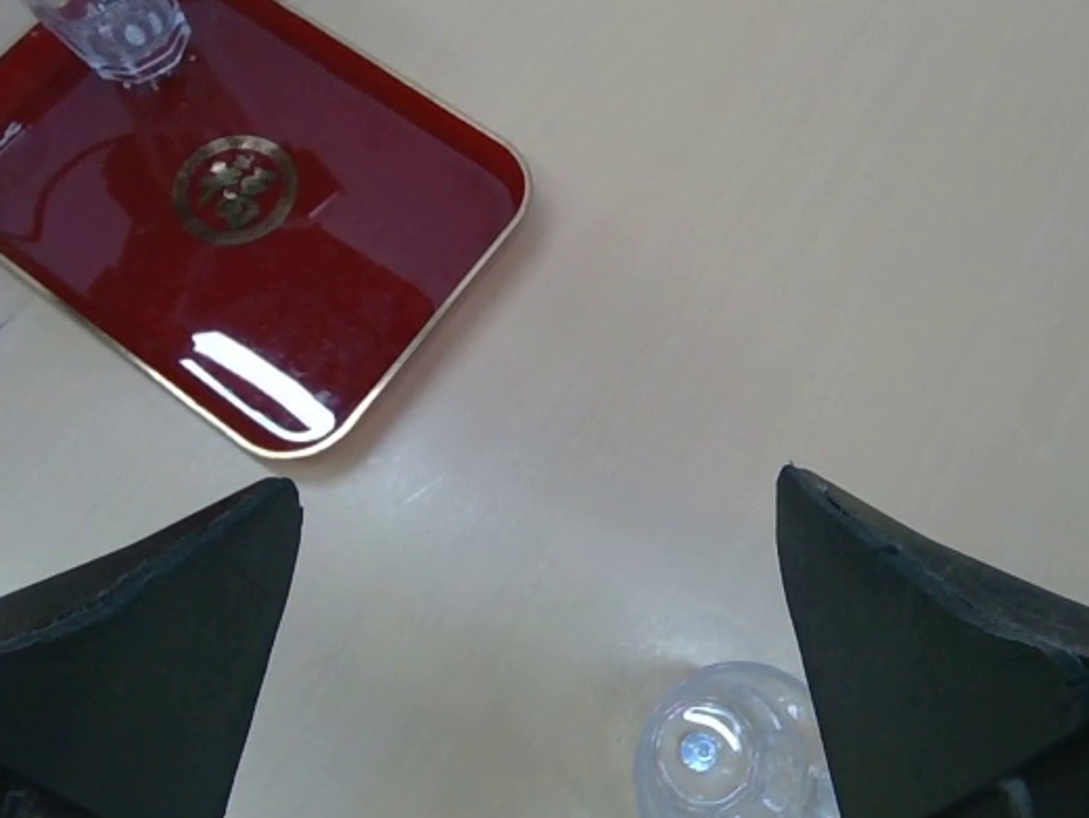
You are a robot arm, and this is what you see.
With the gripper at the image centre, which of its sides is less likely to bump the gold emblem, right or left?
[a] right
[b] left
a
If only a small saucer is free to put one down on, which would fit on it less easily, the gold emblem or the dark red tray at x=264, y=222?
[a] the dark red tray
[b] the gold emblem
a
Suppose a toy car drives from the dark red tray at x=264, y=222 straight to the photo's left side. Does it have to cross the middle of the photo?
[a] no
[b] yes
a
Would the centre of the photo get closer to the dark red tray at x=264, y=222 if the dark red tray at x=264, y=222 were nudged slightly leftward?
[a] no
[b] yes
a
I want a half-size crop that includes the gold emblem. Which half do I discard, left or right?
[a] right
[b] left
a
